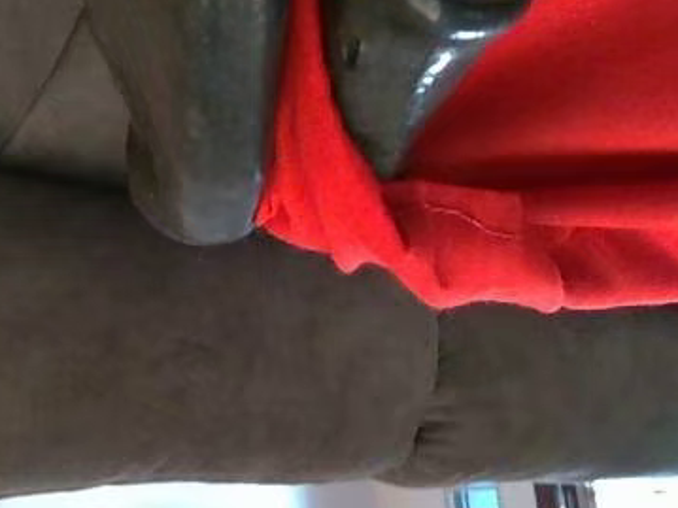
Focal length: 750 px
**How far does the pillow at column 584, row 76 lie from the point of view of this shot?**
3.9 in, roughly.

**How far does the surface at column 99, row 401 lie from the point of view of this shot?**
18.6 in, roughly.

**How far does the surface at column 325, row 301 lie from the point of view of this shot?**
23.7 in, roughly.

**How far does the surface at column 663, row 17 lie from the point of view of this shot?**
3.9 in, roughly.

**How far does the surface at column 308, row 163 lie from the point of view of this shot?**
2.7 in, roughly.

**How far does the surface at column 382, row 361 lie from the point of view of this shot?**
25.8 in, roughly.

